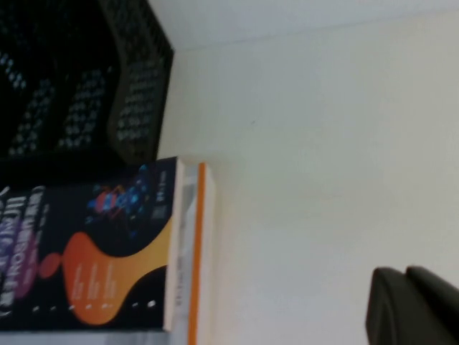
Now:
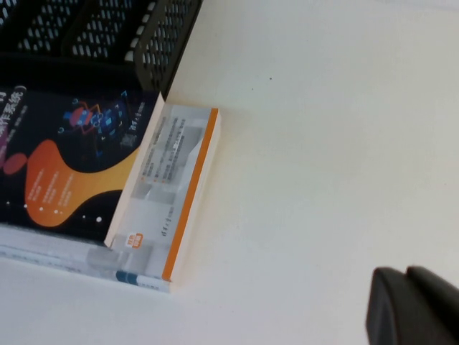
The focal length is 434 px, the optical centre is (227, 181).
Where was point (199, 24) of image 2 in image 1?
[172, 90]
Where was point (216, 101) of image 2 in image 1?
[205, 156]
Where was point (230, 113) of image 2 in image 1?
[221, 163]
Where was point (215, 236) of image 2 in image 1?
[236, 292]
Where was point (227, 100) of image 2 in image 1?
[216, 152]
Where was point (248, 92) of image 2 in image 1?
[234, 138]
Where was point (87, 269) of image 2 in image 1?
out of view
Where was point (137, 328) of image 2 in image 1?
out of view
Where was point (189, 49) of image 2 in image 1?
[168, 115]
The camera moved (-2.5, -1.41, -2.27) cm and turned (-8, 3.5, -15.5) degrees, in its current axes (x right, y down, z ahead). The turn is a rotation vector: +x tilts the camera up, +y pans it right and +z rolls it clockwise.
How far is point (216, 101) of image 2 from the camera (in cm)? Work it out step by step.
Same point in image 1: (205, 156)
Lens distortion: small
With the camera's turn undone = (205, 156) rotated by (8, -3.5, 15.5) degrees = (194, 86)
Parallax in x = 194 − 216 = -22 px
Pixels from centre = 194 − 227 = -33 px
Depth = (focal length × move right − pixels from centre × move ahead) ÷ parallax = (434 × (-2.5) − (-33) × (-2.27)) ÷ (-22) = (-1085 − 74.91) ÷ (-22) = -1159.91 ÷ (-22) = 52.7 cm
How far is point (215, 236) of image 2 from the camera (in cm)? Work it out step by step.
Same point in image 1: (236, 292)
Lens distortion: small
With the camera's turn undone = (236, 292) rotated by (8, -3.5, 15.5) degrees = (189, 225)
Parallax in x = 189 − 215 = -26 px
Pixels from centre = 189 − 227 = -38 px
Depth = (focal length × move right − pixels from centre × move ahead) ÷ parallax = (434 × (-2.5) − (-38) × (-2.27)) ÷ (-26) = (-1085 − 86.26) ÷ (-26) = -1171.26 ÷ (-26) = 45.0 cm
